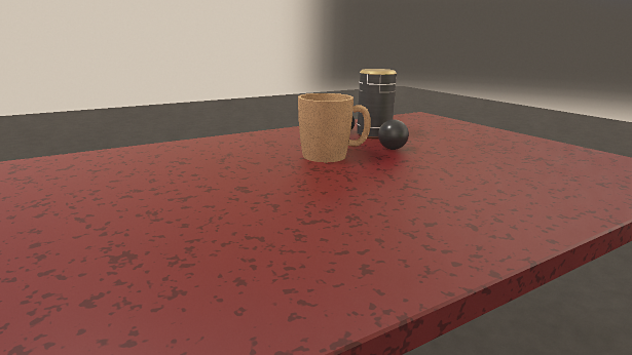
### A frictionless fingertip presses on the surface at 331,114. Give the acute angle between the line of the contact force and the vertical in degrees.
88

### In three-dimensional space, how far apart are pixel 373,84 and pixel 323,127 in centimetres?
18.6

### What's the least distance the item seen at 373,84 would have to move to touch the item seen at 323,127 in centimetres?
10.2

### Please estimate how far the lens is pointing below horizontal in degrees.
19

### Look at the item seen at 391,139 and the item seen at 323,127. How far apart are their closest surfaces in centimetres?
4.5

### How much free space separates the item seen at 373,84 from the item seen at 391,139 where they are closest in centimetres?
4.2

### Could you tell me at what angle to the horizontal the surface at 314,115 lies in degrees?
88

